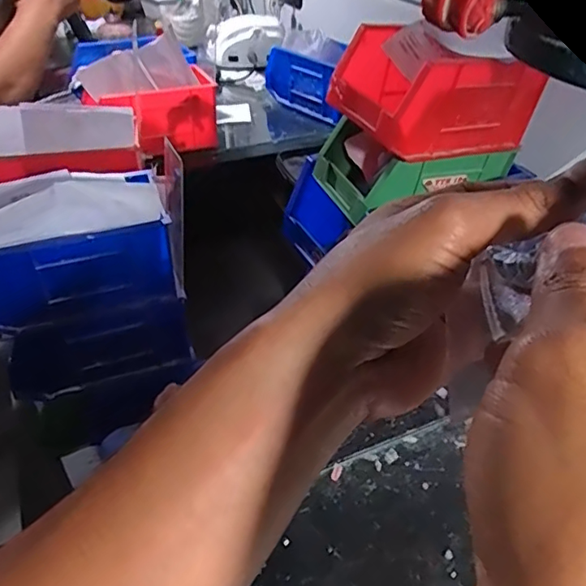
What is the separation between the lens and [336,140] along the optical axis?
560 millimetres

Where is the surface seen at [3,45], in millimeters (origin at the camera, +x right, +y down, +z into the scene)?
(-504, -432, 963)

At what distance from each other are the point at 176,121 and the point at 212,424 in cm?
63.6

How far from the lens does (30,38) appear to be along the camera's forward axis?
99.3 centimetres

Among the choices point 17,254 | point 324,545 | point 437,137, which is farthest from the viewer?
point 437,137

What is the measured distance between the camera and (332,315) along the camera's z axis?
0.638 feet

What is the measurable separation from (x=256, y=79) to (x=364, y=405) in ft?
3.17

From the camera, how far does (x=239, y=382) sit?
0.633 ft

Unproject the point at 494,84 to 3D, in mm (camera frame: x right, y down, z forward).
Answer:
(174, -181, 478)

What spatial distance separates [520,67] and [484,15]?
362 millimetres

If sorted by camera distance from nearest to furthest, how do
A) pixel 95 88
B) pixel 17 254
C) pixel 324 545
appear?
pixel 324 545, pixel 17 254, pixel 95 88

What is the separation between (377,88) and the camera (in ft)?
1.73

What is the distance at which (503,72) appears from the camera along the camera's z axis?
1.553 feet

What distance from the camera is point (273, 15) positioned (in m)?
1.13

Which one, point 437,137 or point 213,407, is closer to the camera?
point 213,407

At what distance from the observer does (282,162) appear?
78.1cm

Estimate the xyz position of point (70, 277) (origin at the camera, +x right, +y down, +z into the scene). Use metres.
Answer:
(-0.188, -0.013, 0.466)

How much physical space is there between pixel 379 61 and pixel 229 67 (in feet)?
2.08

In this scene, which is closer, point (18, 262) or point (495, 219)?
point (495, 219)

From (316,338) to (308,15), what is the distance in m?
1.10

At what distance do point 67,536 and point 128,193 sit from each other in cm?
32.0

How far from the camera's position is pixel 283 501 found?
0.649 feet
